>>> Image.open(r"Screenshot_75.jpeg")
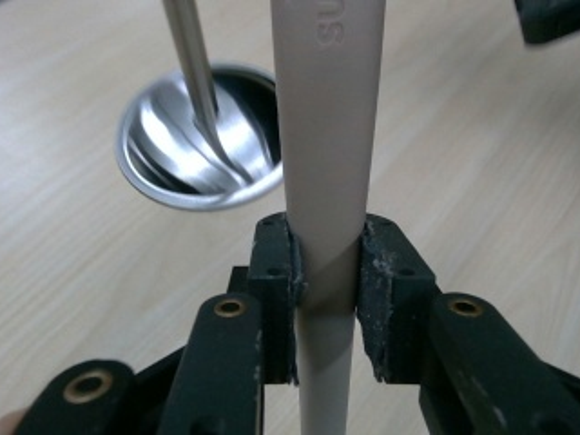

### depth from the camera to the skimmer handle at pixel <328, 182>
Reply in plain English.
That's 80 mm.

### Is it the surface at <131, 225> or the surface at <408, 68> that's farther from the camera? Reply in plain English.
The surface at <408, 68>, I'd say.

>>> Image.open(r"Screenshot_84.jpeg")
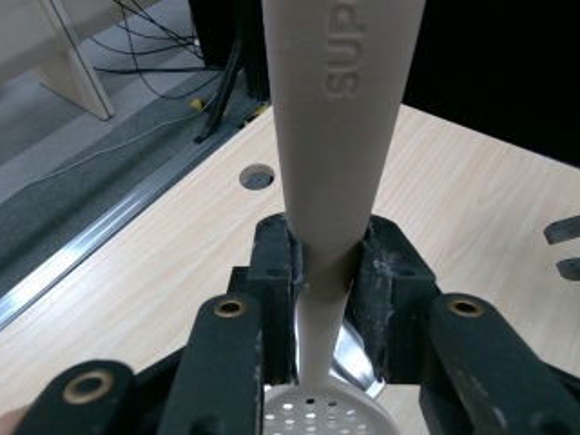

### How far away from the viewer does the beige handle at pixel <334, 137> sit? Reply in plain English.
The beige handle at pixel <334, 137> sits about 69 mm away.

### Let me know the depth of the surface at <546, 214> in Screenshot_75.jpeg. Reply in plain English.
About 273 mm.

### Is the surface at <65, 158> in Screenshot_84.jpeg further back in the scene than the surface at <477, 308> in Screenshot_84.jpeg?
Yes

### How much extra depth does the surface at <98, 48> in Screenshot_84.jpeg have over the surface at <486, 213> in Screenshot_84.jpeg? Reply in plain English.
The gap is 1549 mm.

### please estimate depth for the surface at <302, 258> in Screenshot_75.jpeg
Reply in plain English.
Roughly 94 mm from the viewpoint.

